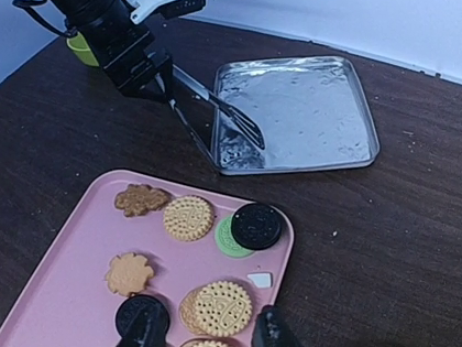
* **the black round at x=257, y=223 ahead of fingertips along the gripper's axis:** 195 mm.
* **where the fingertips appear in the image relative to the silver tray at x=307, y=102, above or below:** Below.
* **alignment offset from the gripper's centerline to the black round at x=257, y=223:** Right: 48 mm and down: 123 mm.
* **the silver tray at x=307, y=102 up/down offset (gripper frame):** Down: 72 mm.
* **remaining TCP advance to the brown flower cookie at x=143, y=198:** 244 mm.
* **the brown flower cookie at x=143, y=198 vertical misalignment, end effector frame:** Down: 132 mm.
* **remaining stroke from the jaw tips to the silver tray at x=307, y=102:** 359 mm.
